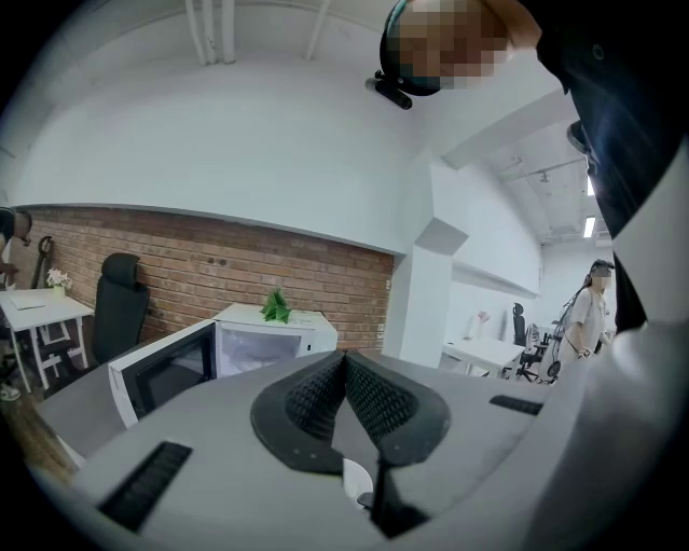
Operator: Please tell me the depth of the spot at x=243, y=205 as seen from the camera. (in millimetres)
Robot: Approximately 679 millimetres.
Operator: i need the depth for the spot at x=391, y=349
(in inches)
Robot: Approximately 39.2 inches.
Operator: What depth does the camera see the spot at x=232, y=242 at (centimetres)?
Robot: 77.4 centimetres or so.
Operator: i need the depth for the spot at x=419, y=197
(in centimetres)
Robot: Roughly 91.9 centimetres from the viewpoint.
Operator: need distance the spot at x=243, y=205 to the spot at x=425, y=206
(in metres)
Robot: I'd say 1.005 metres.
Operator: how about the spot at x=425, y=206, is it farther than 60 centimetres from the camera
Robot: yes
